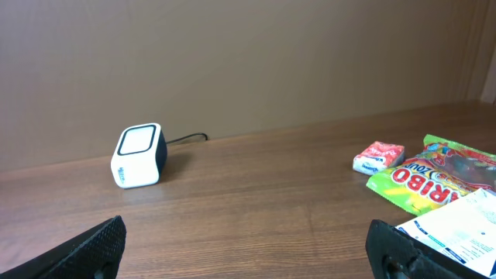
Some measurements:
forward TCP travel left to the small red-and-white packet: 11.5 in
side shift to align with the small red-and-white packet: right by 8.8 in
